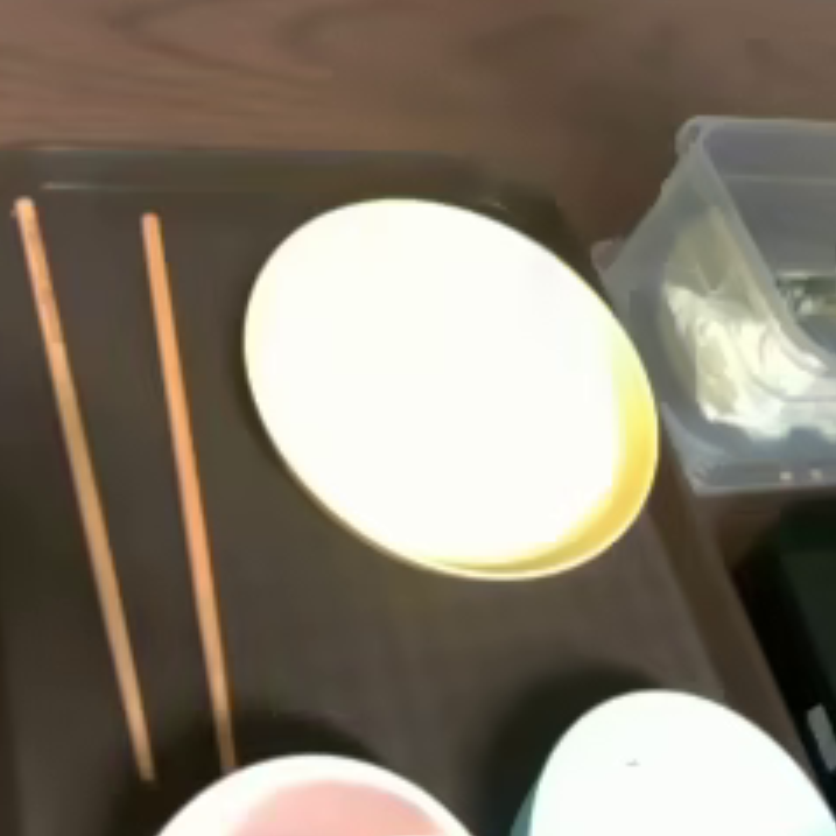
Would you mind estimating how wide the round yellow plate at (445, 372) is? Use a full sentence.
To fit around the round yellow plate at (445, 372), the fingers should spread 18.2 cm.
How far is the round yellow plate at (445, 372) from me, looking through this camera? Use a full sentence.
The round yellow plate at (445, 372) lies at roughly 49.3 cm from the camera.
What is the distance between the camera and the bowl at (676, 823)? Use a full sentence.
The bowl at (676, 823) has a depth from the camera of 40.0 cm.
Measure the straight-line distance from the bowl at (676, 823) to the round yellow plate at (445, 372). Use a full sentence.
The estimated distance from the round yellow plate at (445, 372) to the bowl at (676, 823) is 19.7 cm.
